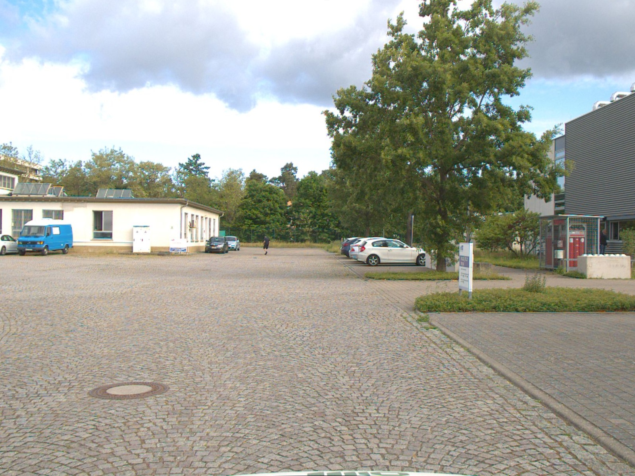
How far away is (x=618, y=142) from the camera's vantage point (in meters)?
35.1

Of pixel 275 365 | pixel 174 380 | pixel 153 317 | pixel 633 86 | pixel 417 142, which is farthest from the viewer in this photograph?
pixel 633 86

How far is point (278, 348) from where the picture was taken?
8.86 metres

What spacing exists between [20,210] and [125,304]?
4174 centimetres

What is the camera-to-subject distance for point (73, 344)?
9.34m

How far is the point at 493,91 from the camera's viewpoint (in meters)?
22.1

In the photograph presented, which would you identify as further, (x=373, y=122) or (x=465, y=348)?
(x=373, y=122)

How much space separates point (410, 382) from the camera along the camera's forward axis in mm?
6832

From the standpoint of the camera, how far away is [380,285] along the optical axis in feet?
65.9

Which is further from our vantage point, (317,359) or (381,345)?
(381,345)

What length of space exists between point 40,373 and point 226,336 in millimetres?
3115

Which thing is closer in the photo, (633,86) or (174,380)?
(174,380)

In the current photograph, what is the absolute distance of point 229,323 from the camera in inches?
448

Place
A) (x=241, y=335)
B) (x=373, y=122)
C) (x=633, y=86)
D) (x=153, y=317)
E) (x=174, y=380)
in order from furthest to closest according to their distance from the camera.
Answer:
(x=633, y=86) → (x=373, y=122) → (x=153, y=317) → (x=241, y=335) → (x=174, y=380)

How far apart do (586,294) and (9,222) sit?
48.3m

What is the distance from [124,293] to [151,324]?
6217mm

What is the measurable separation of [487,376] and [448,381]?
561mm

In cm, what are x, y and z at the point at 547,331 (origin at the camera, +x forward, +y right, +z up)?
(1017, 366, -141)

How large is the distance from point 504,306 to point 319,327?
446 cm

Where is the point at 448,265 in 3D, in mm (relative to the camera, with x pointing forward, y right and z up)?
(27313, 5585, -1124)

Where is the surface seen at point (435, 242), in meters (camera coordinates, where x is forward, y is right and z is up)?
(23.74, 4.38, -0.17)

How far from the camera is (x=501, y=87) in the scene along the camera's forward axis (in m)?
22.3

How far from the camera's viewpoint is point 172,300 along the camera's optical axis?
15.6 m
